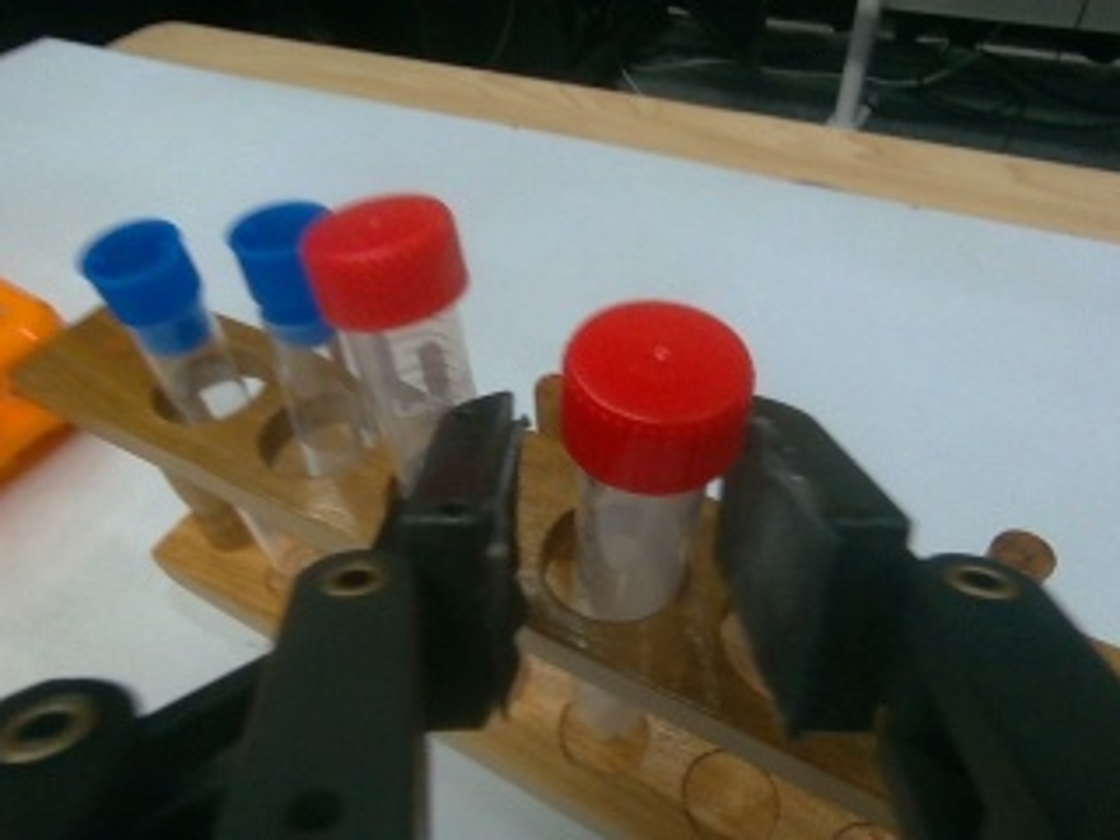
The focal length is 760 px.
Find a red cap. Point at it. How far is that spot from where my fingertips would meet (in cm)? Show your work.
Where the fingertips would meet: at (605, 463), depth ≈ 11.2 cm
Red cap: at (656, 365), depth ≈ 7.6 cm
Forward = object depth - fingertip depth = 7.6 - 11.2 = -3.6 cm
Right of the fingertips ≈ 0.2 cm
Down from the fingertips ≈ -1.2 cm
Distance = √(forward² + right² + down²) = √((-3.6)² + 0.2² + (-1.2)²) = 3.8 cm
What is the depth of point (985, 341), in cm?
26.6
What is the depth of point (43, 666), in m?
0.21
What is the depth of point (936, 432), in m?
0.24
